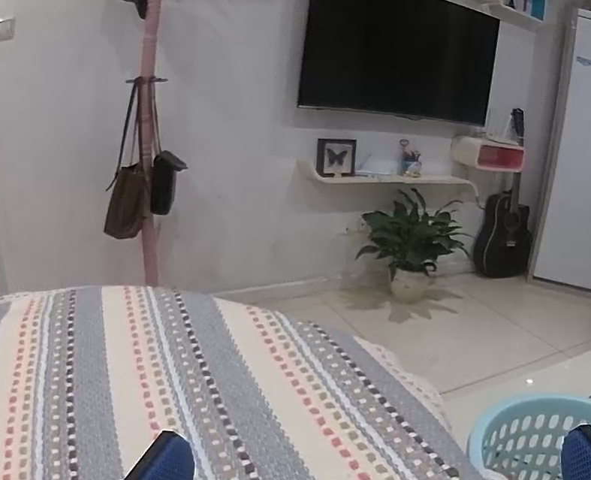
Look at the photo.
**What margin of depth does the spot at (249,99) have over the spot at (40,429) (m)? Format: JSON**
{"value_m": 1.57}

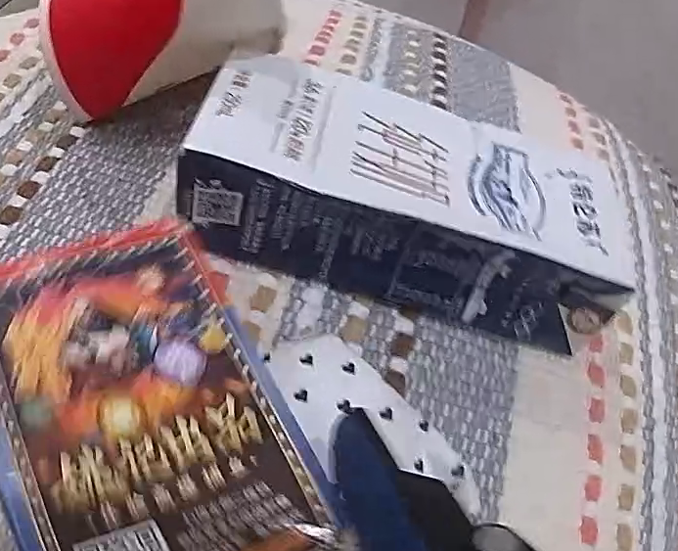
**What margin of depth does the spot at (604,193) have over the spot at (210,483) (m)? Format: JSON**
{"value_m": 0.08}

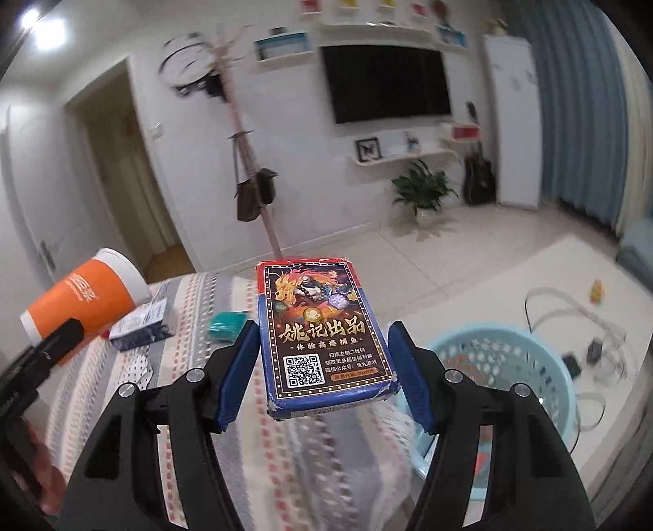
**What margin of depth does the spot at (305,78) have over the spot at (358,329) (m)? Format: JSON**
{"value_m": 1.27}

